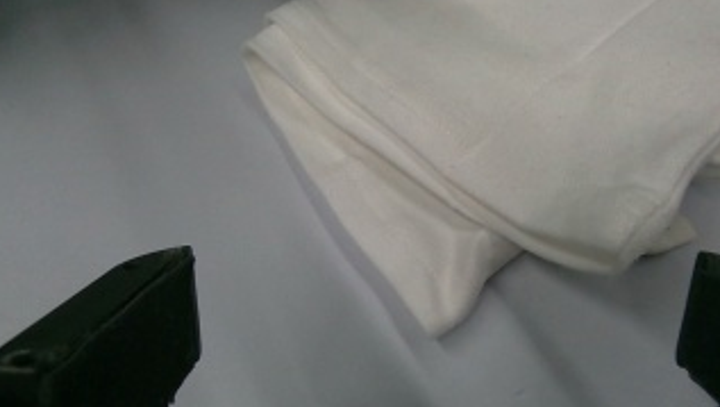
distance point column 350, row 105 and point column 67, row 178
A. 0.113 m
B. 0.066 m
A

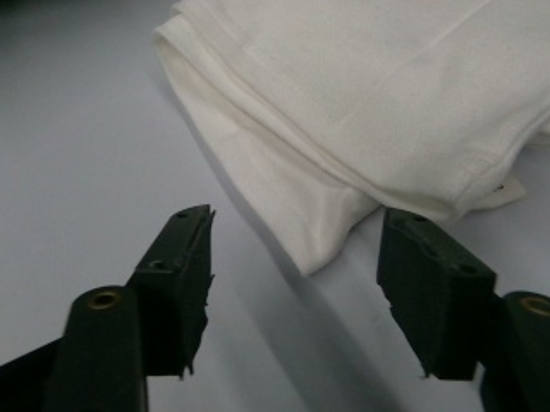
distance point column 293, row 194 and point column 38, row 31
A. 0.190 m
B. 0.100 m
A

